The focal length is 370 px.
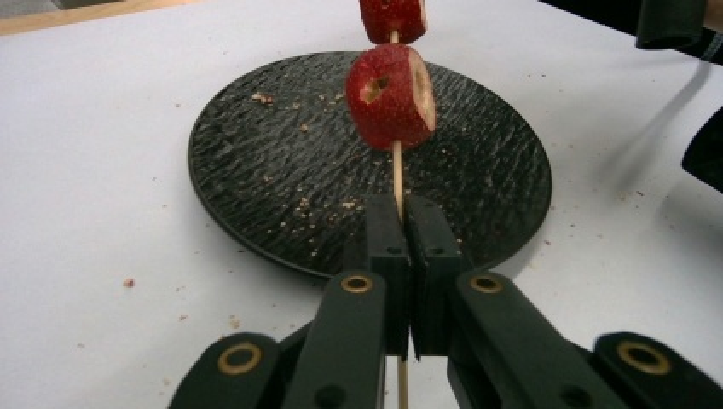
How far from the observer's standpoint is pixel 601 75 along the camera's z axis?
0.353 m

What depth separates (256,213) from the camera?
17.9cm

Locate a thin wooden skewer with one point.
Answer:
(396, 174)

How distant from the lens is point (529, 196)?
201mm

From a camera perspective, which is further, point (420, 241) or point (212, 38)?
point (212, 38)

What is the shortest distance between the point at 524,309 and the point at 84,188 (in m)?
0.231

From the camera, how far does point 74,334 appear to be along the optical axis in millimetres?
150

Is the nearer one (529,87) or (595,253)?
(595,253)

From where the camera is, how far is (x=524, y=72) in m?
0.344

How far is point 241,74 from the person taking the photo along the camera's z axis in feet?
0.976

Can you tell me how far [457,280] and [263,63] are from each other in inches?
11.61

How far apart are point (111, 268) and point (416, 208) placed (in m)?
0.155

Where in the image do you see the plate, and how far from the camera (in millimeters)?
(282, 196), 195 millimeters

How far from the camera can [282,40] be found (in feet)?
1.128

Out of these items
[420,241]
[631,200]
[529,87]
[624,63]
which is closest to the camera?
[420,241]

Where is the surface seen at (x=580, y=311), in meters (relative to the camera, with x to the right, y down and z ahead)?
(0.106, 0.051, 0.178)

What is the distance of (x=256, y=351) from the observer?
0.056 m

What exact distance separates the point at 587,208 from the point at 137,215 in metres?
0.259

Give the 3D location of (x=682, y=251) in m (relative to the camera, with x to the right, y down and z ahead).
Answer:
(0.183, 0.027, 0.209)
